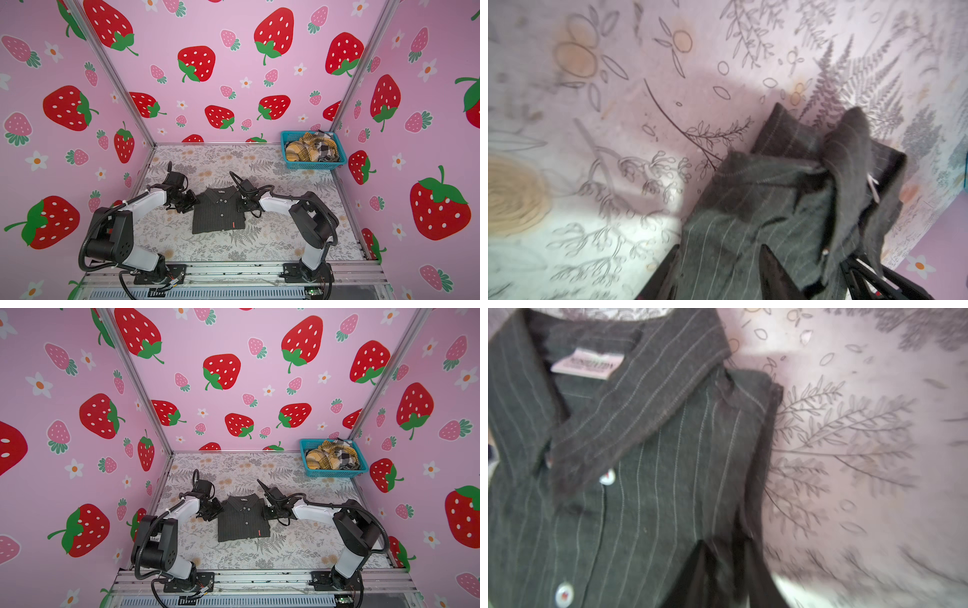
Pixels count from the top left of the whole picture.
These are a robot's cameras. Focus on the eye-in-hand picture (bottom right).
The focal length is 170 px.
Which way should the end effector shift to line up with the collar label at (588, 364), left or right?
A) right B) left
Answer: B)
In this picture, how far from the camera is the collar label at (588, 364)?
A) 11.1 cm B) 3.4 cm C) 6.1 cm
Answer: A)
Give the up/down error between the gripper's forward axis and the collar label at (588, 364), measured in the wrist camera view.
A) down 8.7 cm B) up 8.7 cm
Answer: B)
